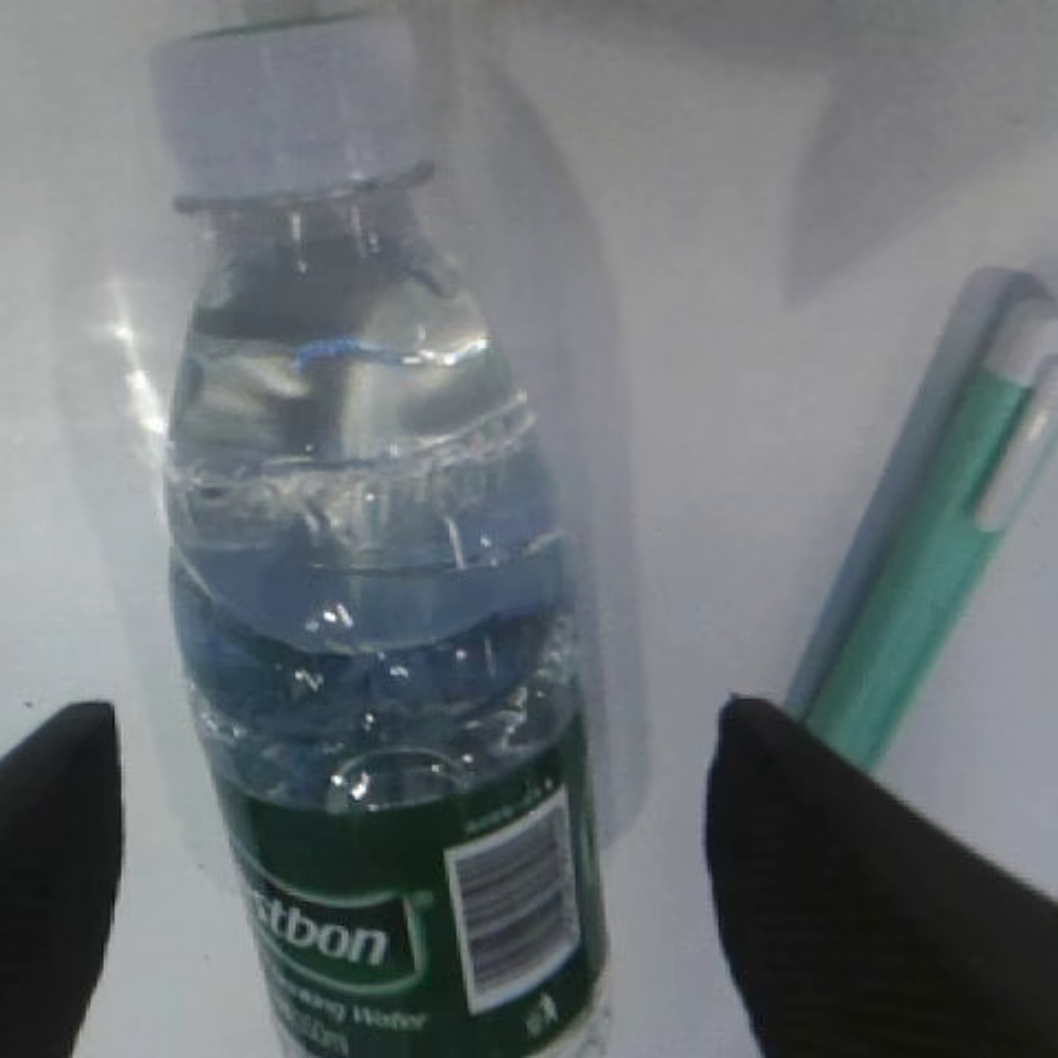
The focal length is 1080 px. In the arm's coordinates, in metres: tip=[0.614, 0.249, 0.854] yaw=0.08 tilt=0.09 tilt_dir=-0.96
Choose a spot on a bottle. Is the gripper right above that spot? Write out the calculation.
Bottle: at (375, 607)
Where the gripper would land: (405, 640)
Error right in the picture: about -0.004 m
Error up in the picture: about 0.002 m
Picture right, in the arm's axes = (cos(yaw), sin(yaw)) = (cos(0.08), sin(0.08)) = (0.997, 0.080)
Picture up, in the arm's axes = (-sin(yaw), cos(yaw)) = (-0.080, 0.997)
Move = error right * picture right + error up * picture up = -0.004 * (0.997, 0.080) + 0.002 * (-0.080, 0.997) = (-0.004, 0.002) m
Goal = tip + move = (0.614, 0.249) + (-0.004, 0.002) = (0.610, 0.251) m
Length of the move = sqrt((-0.004)^2 + 0.002^2) = 0.004 m
Lined up (within 0.02 m)? 0.004 < 0.02, so yes
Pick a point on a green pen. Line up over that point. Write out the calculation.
Green pen: at (1017, 402)
Where the gripper would land: (405, 640)
Error right in the picture: about 0.102 m
Error up in the picture: about 0.017 m
Picture right, in the arm's axes = (cos(yaw), sin(yaw)) = (cos(0.08), sin(0.08)) = (0.997, 0.080)
Picture up, in the arm's axes = (-sin(yaw), cos(yaw)) = (-0.080, 0.997)
Move = error right * picture right + error up * picture up = 0.102 * (0.997, 0.080) + 0.017 * (-0.080, 0.997) = (0.100, 0.025) m
Goal = tip + move = (0.614, 0.249) + (0.100, 0.025) = (0.714, 0.274) m
Length of the move = sqrt(0.100^2 + 0.025^2) = 0.103 m
Already lined up (within 0.02 m)? 0.103 >= 0.02, so no
